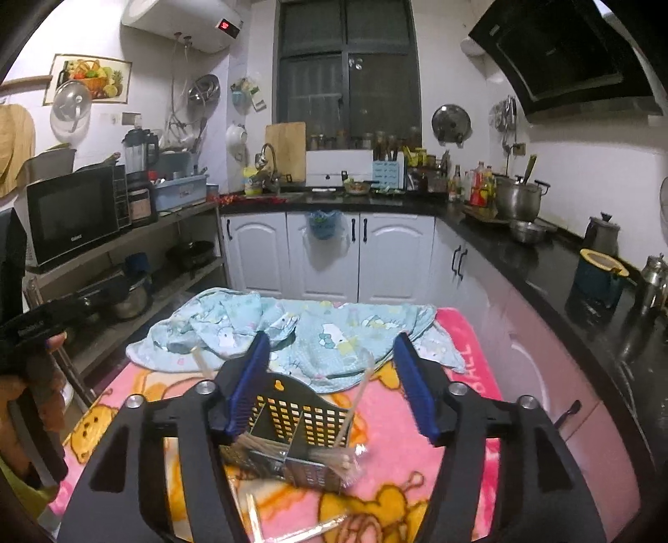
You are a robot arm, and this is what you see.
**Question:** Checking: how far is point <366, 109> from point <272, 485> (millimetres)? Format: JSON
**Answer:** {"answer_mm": 2106}

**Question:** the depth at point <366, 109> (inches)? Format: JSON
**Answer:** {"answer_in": 65.0}

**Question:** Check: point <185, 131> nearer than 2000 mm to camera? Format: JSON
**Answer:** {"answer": true}

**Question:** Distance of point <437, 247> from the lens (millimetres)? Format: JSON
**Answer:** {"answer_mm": 1264}

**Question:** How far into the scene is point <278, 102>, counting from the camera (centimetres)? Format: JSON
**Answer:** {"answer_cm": 171.8}

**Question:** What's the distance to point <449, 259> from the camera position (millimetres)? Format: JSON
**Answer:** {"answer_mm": 1060}

